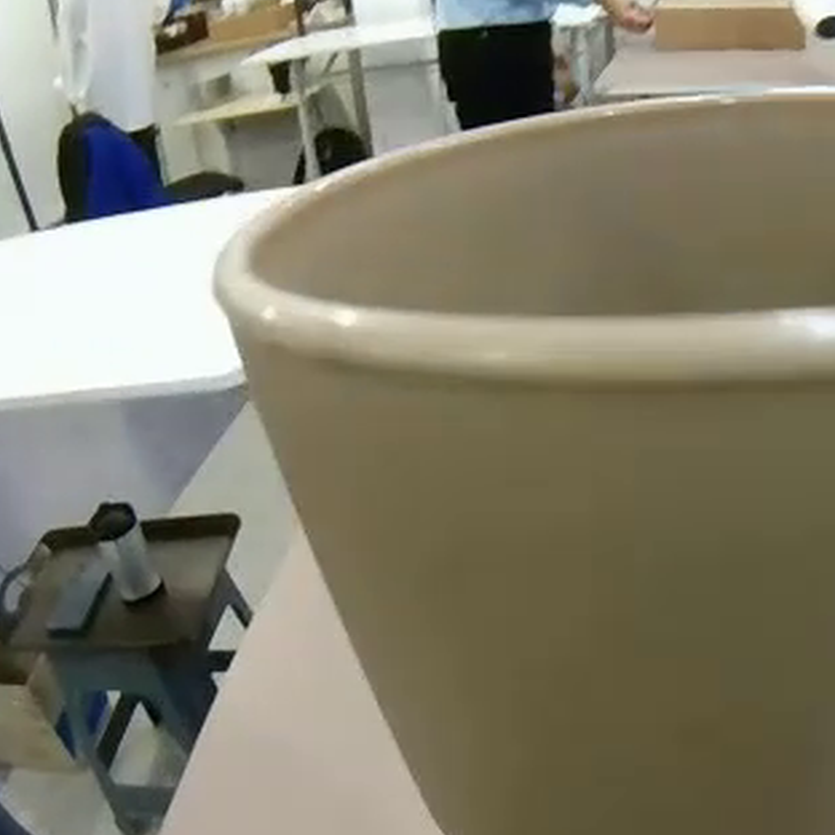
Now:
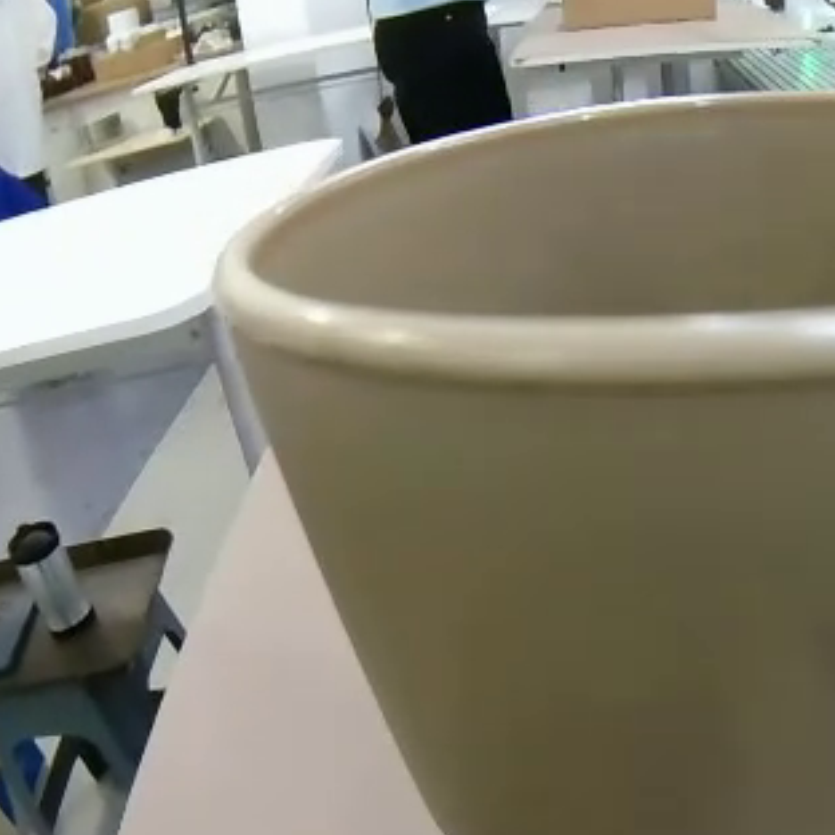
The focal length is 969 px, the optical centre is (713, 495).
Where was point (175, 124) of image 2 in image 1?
[284, 90]
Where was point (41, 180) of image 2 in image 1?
[151, 133]
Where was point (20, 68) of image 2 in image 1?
[134, 27]
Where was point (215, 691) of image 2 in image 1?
[224, 761]
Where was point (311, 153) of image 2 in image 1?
hidden
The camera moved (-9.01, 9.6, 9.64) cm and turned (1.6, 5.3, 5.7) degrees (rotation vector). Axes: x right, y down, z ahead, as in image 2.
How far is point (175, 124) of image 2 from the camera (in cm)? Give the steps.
Same point in image 1: (284, 90)
Lens distortion: too large to triangulate
Depth ≈ 307.8 cm
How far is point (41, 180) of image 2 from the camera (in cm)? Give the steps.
Same point in image 1: (151, 133)
Lens distortion: too large to triangulate
Depth ≈ 288.9 cm
